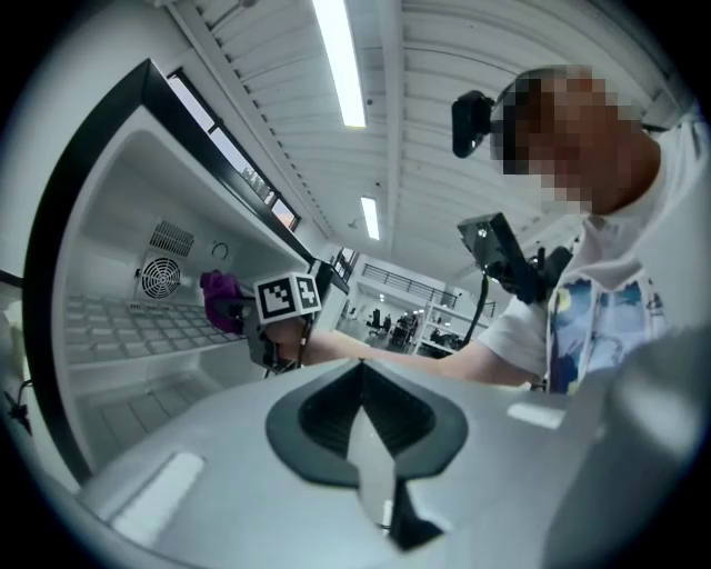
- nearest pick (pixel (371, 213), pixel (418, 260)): pixel (371, 213)
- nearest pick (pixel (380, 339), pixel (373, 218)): pixel (373, 218)
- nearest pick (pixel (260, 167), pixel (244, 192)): pixel (244, 192)
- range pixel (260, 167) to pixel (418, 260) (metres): 3.76
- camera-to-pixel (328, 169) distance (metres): 2.15
